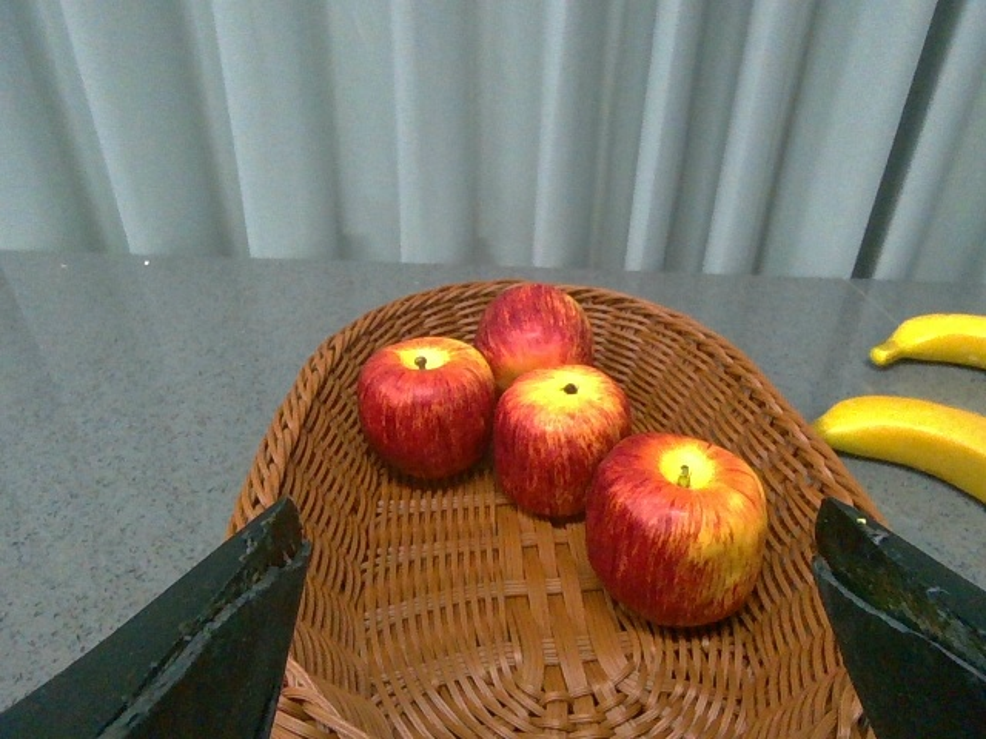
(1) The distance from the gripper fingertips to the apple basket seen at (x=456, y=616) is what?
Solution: 0.169 metres
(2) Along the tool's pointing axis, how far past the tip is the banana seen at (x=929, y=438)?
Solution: 0.203 metres
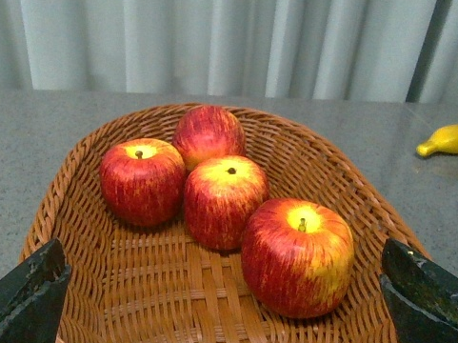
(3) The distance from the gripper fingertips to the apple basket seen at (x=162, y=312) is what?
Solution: 0.167 metres
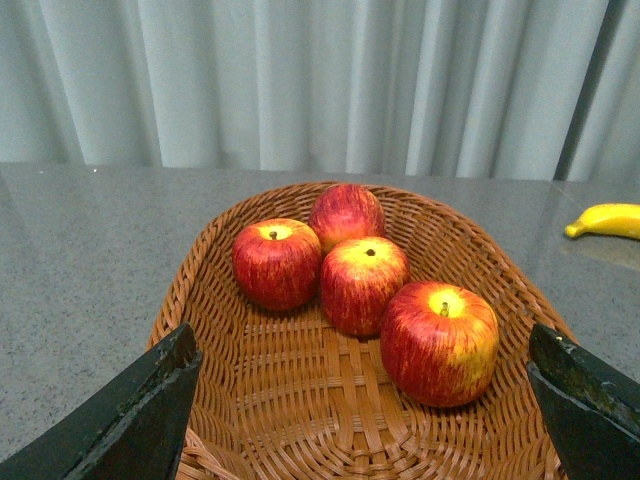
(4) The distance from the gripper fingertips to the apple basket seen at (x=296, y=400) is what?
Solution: 0.168 metres
